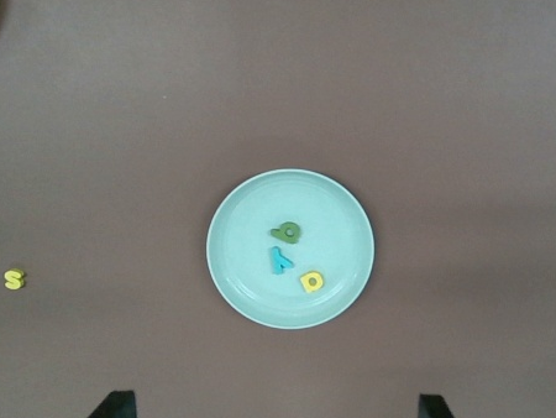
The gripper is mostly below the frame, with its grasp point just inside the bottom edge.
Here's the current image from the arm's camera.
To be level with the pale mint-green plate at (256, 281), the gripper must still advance 432 mm.
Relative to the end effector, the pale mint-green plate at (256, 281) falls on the left.
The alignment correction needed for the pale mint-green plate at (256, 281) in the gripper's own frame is 56 mm left and 54 mm down.
